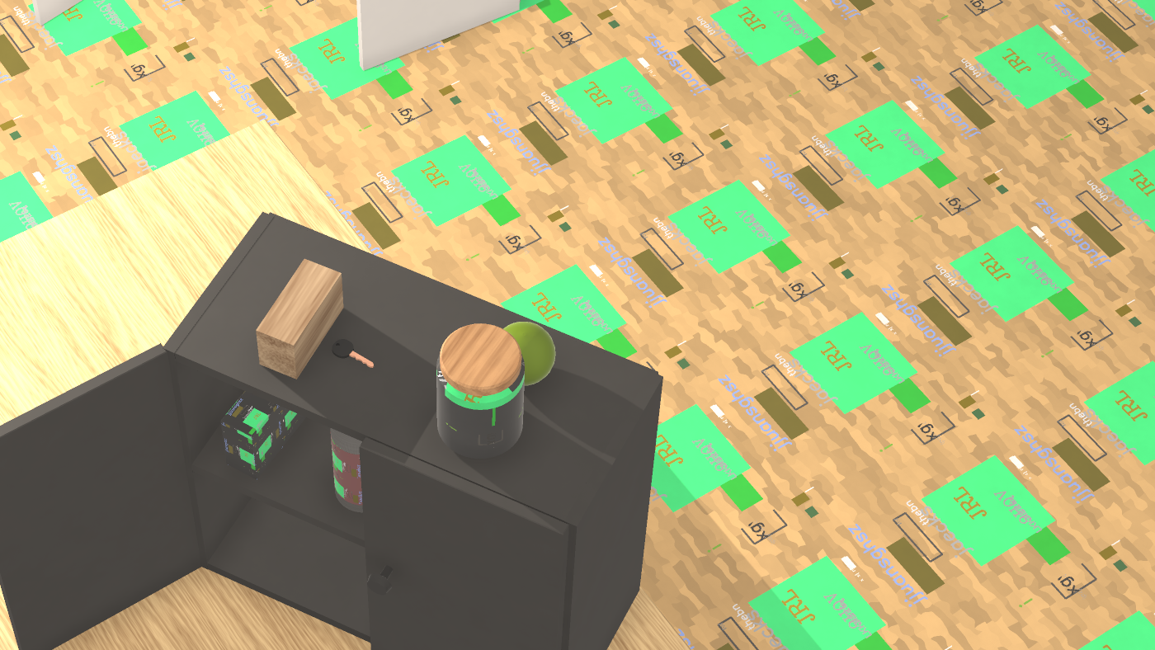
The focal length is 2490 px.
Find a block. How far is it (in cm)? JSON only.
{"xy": [299, 318], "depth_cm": 257.8}
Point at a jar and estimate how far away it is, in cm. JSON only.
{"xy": [480, 391], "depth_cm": 245.8}
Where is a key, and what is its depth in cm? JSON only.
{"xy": [348, 351], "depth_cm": 262.5}
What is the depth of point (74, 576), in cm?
281.4
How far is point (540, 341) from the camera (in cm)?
257.0
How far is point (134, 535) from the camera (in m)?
2.831
